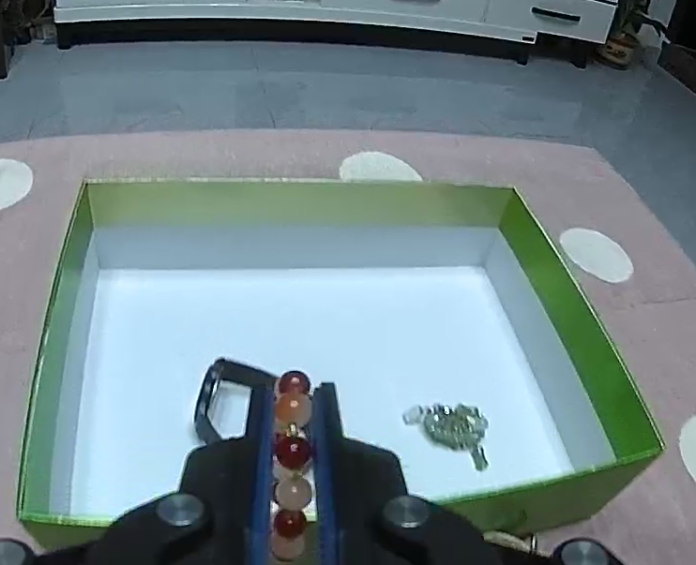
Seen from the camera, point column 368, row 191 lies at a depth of 0.351 metres.
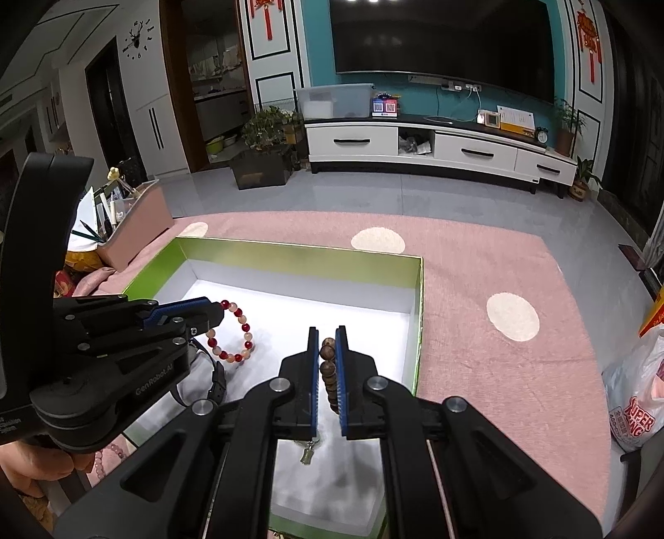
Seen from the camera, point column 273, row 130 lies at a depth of 1.644 metres.
